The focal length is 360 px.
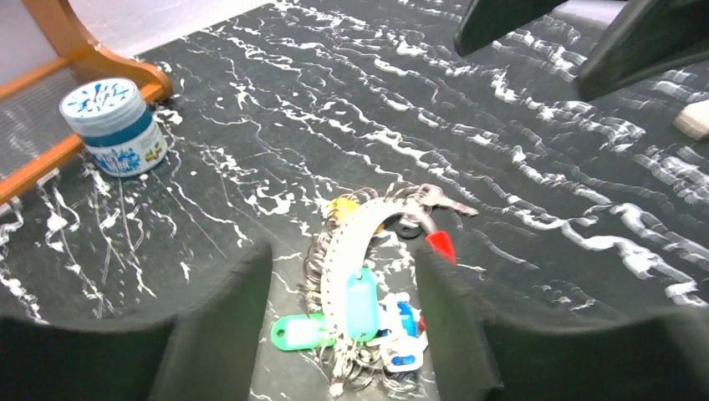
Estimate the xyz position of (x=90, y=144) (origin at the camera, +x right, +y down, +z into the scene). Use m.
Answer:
(-0.228, -0.052, 0.316)

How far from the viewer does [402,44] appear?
494mm

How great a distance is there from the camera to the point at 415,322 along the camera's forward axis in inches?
9.40

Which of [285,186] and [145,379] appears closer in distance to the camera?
[145,379]

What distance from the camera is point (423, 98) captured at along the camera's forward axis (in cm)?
40.8

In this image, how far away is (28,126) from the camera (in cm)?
39.5

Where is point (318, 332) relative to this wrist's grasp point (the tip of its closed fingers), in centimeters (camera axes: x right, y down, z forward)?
(-1.7, 6.7, 8.9)

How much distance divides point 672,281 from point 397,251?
0.193 m

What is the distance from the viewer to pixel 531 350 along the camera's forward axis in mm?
61

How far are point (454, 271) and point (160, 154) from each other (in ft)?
1.106

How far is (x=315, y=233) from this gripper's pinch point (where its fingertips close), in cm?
14.3

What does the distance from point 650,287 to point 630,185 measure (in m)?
0.103

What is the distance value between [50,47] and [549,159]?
1.987 ft

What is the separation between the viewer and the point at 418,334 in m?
0.230

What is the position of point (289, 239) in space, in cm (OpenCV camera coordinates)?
(-4.7, 2.8, 29.1)

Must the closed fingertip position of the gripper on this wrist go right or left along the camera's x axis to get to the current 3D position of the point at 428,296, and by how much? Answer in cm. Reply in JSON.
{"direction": "right", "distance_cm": 3.3}

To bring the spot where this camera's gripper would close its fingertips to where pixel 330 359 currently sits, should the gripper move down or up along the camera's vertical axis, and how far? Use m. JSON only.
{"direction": "down", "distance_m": 0.081}

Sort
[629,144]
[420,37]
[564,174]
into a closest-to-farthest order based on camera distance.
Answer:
[564,174] < [629,144] < [420,37]

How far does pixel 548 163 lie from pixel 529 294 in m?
0.143

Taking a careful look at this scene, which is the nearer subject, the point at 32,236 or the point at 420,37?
the point at 32,236

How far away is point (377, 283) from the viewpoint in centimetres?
26.1

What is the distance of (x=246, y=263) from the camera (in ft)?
0.402

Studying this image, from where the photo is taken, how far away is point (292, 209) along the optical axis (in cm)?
31.1

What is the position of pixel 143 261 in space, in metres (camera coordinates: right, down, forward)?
(-0.162, 0.045, 0.284)

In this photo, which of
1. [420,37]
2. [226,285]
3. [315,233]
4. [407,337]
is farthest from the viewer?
[420,37]

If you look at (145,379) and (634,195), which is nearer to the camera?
(145,379)

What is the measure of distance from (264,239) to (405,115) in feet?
0.668
